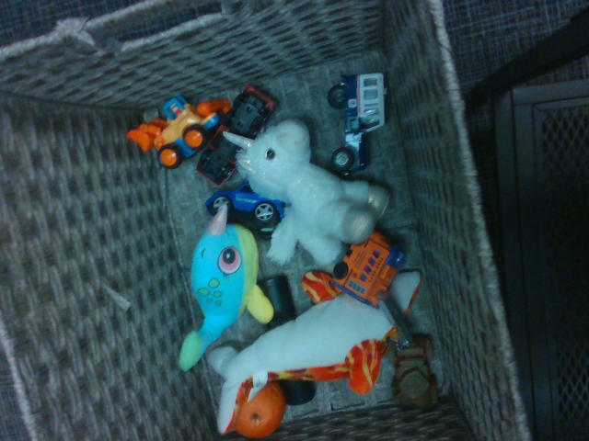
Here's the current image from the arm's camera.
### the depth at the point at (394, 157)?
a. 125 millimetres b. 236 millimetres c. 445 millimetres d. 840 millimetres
c. 445 millimetres

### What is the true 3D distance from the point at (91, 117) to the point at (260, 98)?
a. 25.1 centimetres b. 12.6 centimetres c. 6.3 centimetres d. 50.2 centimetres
b. 12.6 centimetres

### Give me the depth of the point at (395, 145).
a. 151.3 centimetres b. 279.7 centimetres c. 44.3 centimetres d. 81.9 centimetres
c. 44.3 centimetres

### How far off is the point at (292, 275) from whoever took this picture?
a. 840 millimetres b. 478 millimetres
b. 478 millimetres

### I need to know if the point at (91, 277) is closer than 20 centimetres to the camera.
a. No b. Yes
a. No

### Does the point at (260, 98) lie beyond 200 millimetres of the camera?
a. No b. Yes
b. Yes

